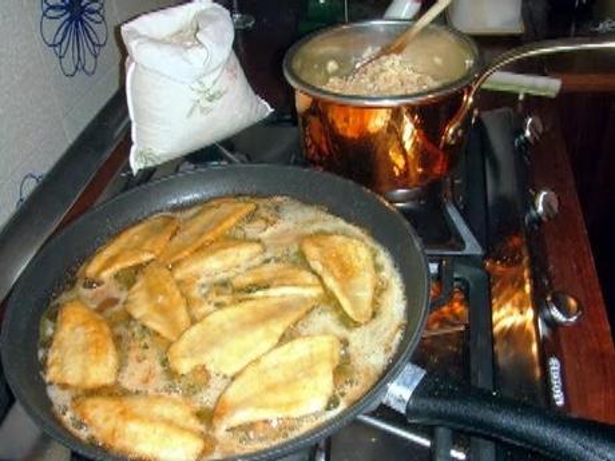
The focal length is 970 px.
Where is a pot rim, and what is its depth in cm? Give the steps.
Position in the image: (381, 99)
Opposite edges: (284, 72), (480, 68)
Apparent size = √((480 − 284)² + (72 − 68)²) = 196 px
Real size ≈ 18.6 cm
Depth = focal length × real size / apparent size = 970 × 18.6 / 196 = 92.1 cm
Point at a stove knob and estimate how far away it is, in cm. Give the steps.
Position in the image: (562, 309)
Opposite edges: (544, 303), (580, 314)
Apparent size = √((580 − 544)² + (314 − 303)²) = 38 px
Real size ≈ 3.4 cm
Depth = focal length × real size / apparent size = 970 × 3.4 / 38 = 86.8 cm
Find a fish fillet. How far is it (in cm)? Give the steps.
Position in the image: (237, 334)
Opposite edges: (170, 364), (316, 299)
Apparent size = √((316 − 170)² + (364 − 299)²) = 160 px
Real size ≈ 13.4 cm
Depth = focal length × real size / apparent size = 970 × 13.4 / 160 = 81.2 cm
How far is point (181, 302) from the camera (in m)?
0.86
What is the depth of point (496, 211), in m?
0.97
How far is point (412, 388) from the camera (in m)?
0.75
